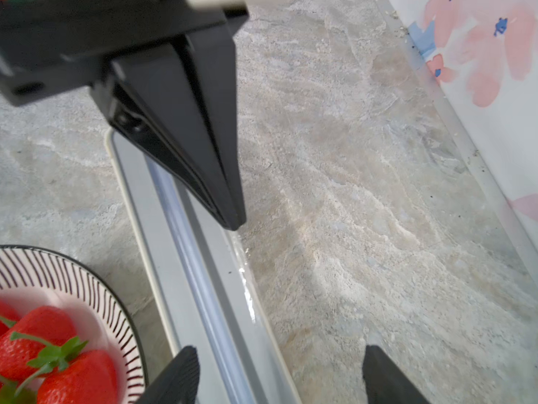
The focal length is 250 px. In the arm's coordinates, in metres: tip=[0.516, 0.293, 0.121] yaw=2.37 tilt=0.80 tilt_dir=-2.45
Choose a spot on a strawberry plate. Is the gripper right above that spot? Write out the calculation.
Strawberry plate: pixel (26, 275)
Going straight down, the gripper lands at: (272, 333)
Gap right in the image ≈ -0.171 m
Gap up in the image ≈ 0.036 m
Image right, in the arm's axes = (cos(yaw), sin(yaw)) = (cos(2.37), sin(2.37)) = (-0.717, 0.697)
Image up, in the arm's axes = (-sin(yaw), cos(yaw)) = (-0.697, -0.717)
Move = gap right × image right + gap up × image up = -0.171 × (-0.717, 0.697) + 0.036 × (-0.697, -0.717) = (0.098, -0.145) m
Target = tip + move = (0.516, 0.293) + (0.098, -0.145) = (0.614, 0.148) m
Distance to move = √(0.098² + (-0.145)²) = 0.175 m
Lined up (within 0.02 m)? 0.175 ≥ 0.02, so no
